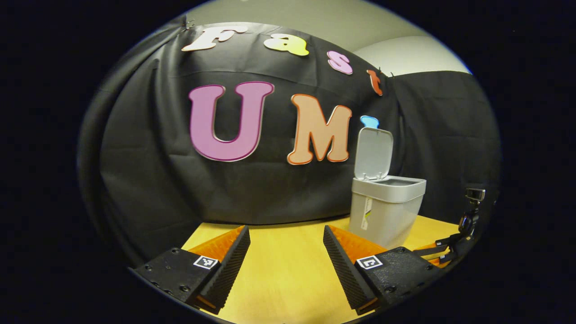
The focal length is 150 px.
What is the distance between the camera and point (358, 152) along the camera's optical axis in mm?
407

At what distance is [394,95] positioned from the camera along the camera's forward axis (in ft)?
2.36

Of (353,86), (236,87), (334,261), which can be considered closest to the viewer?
(334,261)

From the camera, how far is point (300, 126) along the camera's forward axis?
20.16 inches

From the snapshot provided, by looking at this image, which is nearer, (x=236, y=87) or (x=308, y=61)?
(x=236, y=87)

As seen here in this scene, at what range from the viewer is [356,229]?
1.232ft

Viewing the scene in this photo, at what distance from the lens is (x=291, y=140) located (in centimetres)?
50.9

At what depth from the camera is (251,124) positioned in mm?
447

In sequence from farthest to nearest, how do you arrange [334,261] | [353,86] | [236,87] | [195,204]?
[353,86]
[195,204]
[236,87]
[334,261]

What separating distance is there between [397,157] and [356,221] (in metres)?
0.68

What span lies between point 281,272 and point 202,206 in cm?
39.3

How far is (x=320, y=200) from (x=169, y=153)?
63.7cm

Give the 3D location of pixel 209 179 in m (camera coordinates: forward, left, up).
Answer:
(0.455, 0.267, -0.055)

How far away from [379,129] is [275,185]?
42.4 centimetres

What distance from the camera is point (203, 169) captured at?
44.0cm

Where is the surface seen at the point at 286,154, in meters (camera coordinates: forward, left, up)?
(0.513, -0.003, 0.047)

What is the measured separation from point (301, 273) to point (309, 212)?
0.33m

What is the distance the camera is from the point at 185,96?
0.35 m

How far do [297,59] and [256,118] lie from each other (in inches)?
15.19

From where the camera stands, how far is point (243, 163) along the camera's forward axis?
0.47 m

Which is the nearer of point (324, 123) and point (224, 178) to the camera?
point (224, 178)

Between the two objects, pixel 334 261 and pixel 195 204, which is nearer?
pixel 334 261

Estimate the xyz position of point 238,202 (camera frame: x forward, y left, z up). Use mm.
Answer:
(502, 176, -155)
